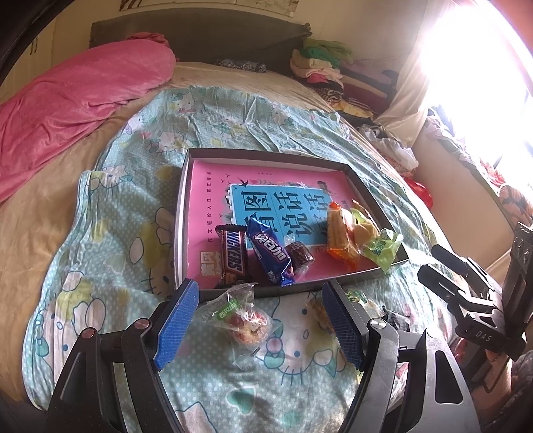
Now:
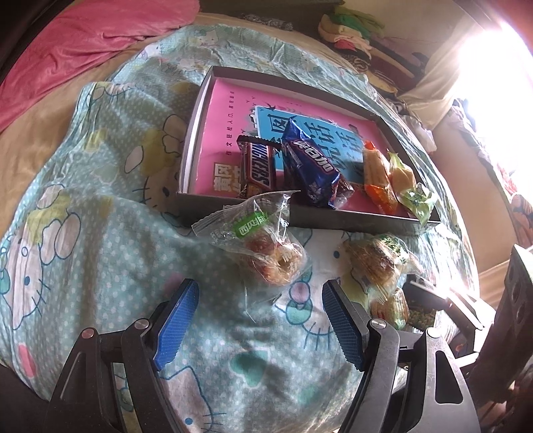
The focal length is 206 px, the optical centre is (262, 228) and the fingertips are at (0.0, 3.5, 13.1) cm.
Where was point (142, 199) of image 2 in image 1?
[149, 288]
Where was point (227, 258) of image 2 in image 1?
[216, 329]
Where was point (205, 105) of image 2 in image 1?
[186, 196]
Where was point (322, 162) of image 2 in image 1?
[277, 252]
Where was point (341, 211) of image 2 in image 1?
[301, 283]
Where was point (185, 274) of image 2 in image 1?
[189, 342]
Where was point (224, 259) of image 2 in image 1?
[214, 329]
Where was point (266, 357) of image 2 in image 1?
[252, 392]
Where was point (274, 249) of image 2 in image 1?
[244, 324]
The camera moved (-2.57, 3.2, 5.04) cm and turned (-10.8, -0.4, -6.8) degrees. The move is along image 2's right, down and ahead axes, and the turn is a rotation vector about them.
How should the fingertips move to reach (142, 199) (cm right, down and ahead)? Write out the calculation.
In image 1: (149, 288)
Lens distortion: too large to triangulate
Depth by eye: about 12.8 cm
Right of the camera: about -8.5 cm
Down from the camera: about -2.1 cm
From the fingertips = (right, down, depth) - fingertips = (-8.5, -2.1, 12.8) - (0.0, 3.5, 13.1) = (-8.5, -5.6, -0.3) cm
Would the fingertips close on that exact spot? no
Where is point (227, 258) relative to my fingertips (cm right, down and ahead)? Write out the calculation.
In image 1: (216, 329)
Lens distortion: too large to triangulate
Depth by eye: about 12.8 cm
Right of the camera = (x - centre x) * depth / focal length = (227 - 262) * 12.8 / 206 = -2.2 cm
Down from the camera = (y - centre y) * depth / focal length = (258 - 228) * 12.8 / 206 = 1.9 cm
From the fingertips = (right, down, depth) - fingertips = (-2.2, 1.9, 12.8) - (0.0, 3.5, 13.1) = (-2.2, -1.6, -0.3) cm
Would the fingertips close on that exact spot? maybe
